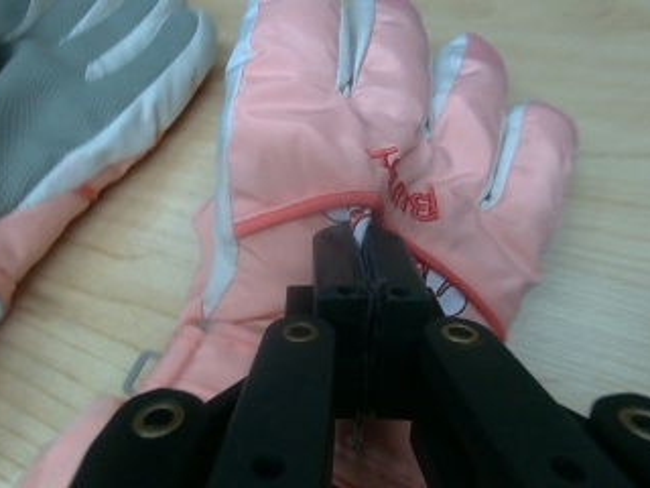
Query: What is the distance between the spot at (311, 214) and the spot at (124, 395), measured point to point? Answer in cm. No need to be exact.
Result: 8 centimeters
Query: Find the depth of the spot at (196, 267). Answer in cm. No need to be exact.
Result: 15 centimeters
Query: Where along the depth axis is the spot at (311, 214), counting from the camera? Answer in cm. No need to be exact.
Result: 11 centimeters
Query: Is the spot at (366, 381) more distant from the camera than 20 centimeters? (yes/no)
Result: no
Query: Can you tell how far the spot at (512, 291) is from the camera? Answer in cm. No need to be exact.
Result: 11 centimeters
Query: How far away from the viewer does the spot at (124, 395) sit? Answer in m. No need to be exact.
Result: 0.13 meters
